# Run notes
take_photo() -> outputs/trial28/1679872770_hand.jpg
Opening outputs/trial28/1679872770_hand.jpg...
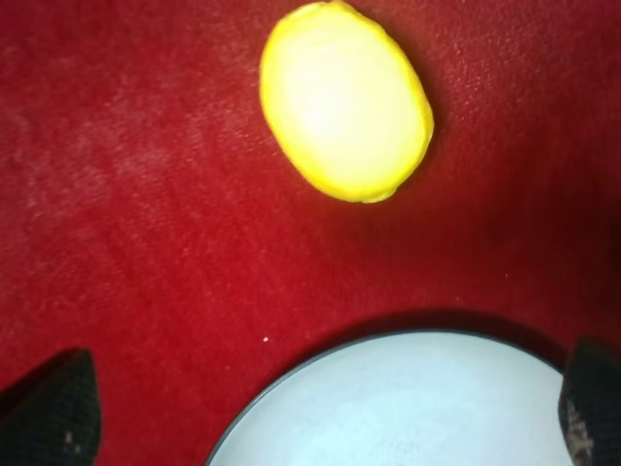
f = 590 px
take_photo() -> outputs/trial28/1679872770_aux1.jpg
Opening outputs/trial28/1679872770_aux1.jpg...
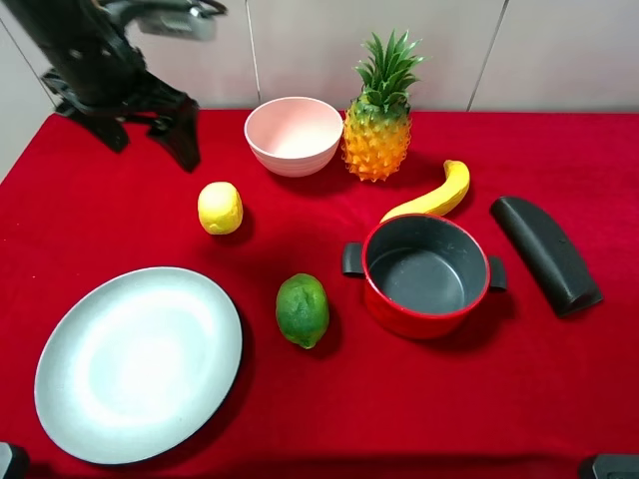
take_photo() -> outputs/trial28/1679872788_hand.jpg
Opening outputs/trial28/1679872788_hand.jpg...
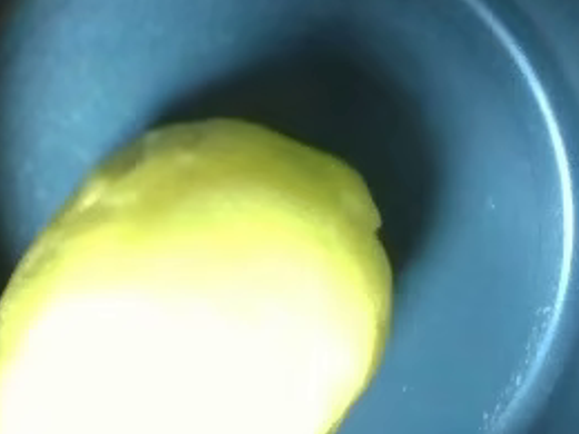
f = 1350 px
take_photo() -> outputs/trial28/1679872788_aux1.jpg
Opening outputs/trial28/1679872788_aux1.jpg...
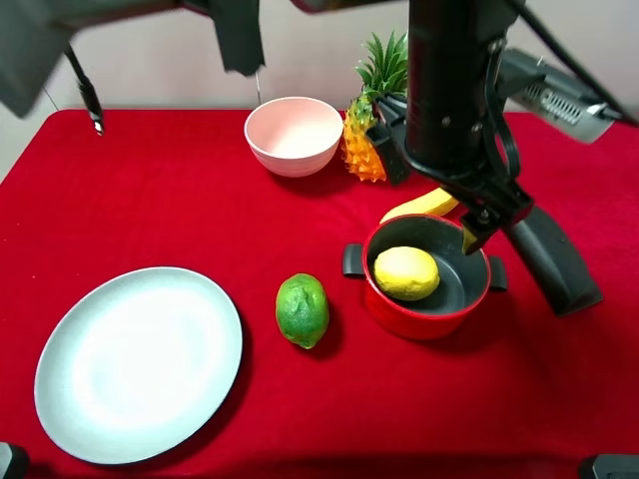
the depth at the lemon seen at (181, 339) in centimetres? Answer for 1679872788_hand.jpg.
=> Roughly 20.4 centimetres from the viewpoint.
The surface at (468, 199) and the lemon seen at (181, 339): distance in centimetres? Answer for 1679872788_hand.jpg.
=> I'd say 8.4 centimetres.
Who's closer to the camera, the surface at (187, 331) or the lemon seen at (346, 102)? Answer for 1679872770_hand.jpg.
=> That would be the lemon seen at (346, 102).
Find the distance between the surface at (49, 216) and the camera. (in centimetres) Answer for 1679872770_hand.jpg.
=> Looks like 26.3 centimetres.
